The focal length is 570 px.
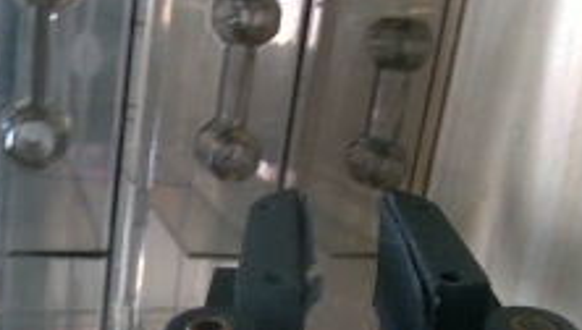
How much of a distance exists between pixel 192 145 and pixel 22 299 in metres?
0.037

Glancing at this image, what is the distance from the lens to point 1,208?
8.6 centimetres

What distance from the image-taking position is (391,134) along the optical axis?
0.120 meters

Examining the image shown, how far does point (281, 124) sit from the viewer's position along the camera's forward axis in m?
0.107

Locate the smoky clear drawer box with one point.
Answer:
(124, 150)

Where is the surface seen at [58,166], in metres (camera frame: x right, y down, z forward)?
(-0.037, 0.000, 0.091)

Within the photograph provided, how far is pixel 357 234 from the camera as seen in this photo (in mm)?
122

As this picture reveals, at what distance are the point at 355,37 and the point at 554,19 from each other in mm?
38

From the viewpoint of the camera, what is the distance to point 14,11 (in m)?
0.083

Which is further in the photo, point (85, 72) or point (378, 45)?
point (378, 45)

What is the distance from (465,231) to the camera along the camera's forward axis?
0.407ft

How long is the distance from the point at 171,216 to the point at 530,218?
6.8 centimetres

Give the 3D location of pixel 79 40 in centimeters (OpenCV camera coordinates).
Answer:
(-3.3, -2.0, 9.1)

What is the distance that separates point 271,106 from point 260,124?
11 mm

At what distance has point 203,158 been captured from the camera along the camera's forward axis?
9.7 centimetres

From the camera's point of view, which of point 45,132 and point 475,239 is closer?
point 45,132

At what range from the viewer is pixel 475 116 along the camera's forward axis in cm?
12.4
